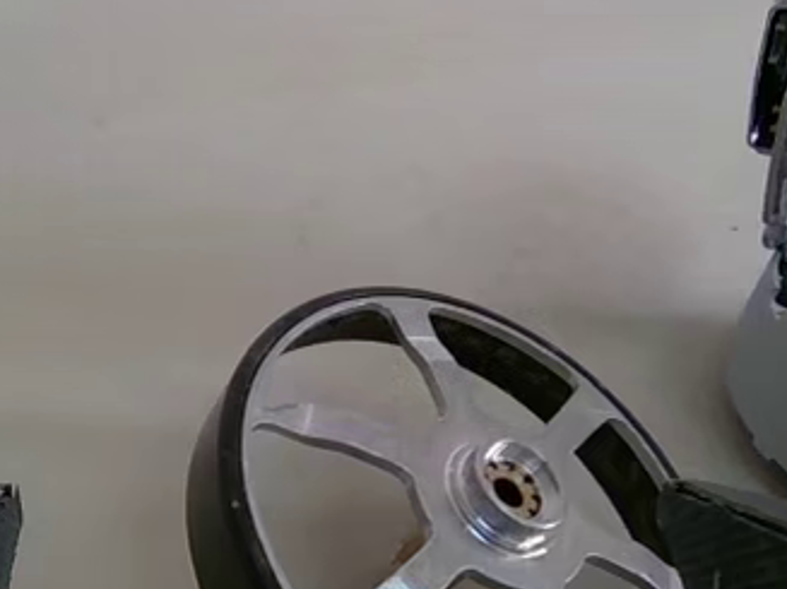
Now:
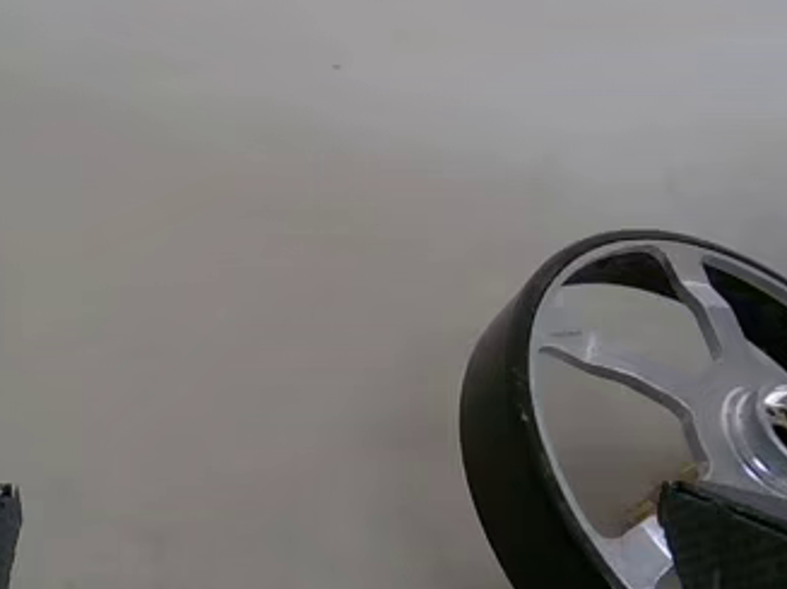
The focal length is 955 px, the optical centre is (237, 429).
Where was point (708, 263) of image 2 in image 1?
[437, 314]
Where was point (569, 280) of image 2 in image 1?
[290, 346]
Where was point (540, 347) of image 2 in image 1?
[255, 424]
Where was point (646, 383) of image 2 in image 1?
[367, 451]
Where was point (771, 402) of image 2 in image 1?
[492, 456]
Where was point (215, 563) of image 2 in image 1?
out of view
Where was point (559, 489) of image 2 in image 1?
[272, 578]
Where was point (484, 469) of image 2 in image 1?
[204, 561]
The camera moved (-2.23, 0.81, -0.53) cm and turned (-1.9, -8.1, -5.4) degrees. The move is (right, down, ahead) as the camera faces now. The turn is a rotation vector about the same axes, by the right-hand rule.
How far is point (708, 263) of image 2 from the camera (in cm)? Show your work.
Same point in image 1: (437, 314)
Lens distortion: small
Corrected for the turn = (437, 314) rotated by (1.9, 8.1, 5.4) degrees = (596, 303)
Parallax in x = 596 − 708 = -112 px
Pixels from centre = 596 − 237 = 359 px
Depth = (focal length × move right − pixels from centre × move ahead) / parallax = (955 × (-2.23) − 359 × (-0.53)) / (-112) = (-2129.65 − (-190.27)) / (-112) = -1939.38 / (-112) = 17.3 cm
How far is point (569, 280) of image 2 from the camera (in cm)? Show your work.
Same point in image 1: (290, 346)
Lens distortion: small
Corrected for the turn = (290, 346) rotated by (1.9, 8.1, 5.4) degrees = (437, 324)
Parallax in x = 437 − 569 = -132 px
Pixels from centre = 437 − 237 = 200 px
Depth = (focal length × move right − pixels from centre × move ahead) / parallax = (955 × (-2.23) − 200 × (-0.53)) / (-132) = (-2129.65 − (-106)) / (-132) = -2023.65 / (-132) = 15.3 cm
